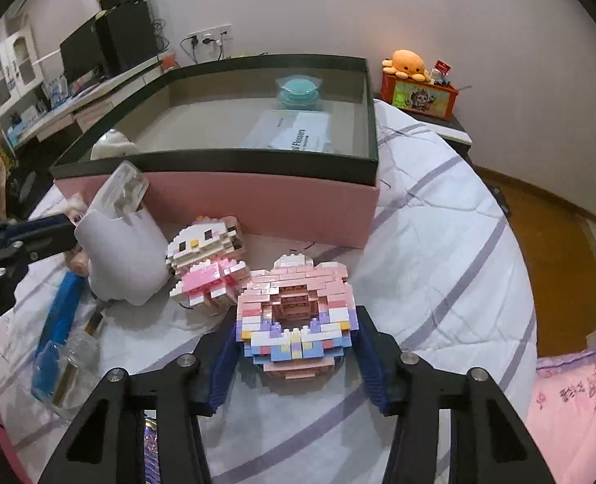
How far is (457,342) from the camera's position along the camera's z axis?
0.332 ft

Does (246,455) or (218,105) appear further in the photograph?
(218,105)

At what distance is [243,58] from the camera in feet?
0.841

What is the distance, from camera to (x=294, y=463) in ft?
0.246

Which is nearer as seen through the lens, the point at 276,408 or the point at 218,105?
the point at 276,408

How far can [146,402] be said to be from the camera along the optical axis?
0.191 feet

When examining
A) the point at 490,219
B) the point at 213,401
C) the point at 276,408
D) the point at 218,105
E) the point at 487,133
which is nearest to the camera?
the point at 213,401

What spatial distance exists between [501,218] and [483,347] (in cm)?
11.1

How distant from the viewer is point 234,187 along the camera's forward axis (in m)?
0.123

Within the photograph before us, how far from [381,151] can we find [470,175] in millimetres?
86

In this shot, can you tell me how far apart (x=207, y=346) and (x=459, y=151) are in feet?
3.686

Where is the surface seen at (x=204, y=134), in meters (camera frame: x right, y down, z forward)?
(-0.096, -0.112, 0.230)

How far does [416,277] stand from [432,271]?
1.2 cm

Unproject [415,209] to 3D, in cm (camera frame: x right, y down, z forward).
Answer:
(7.9, -2.2, 15.5)

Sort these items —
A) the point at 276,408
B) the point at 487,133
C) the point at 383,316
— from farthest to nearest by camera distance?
1. the point at 487,133
2. the point at 383,316
3. the point at 276,408

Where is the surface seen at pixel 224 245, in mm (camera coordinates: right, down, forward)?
(-36, 1, 121)

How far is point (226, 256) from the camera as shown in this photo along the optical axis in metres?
0.122

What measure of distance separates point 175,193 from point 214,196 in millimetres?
28

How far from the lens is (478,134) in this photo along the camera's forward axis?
106.6cm

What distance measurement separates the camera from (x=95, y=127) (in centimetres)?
18.5

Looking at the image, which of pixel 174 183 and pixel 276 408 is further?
pixel 174 183

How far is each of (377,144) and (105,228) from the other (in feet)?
0.451

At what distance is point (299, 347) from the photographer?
87 mm
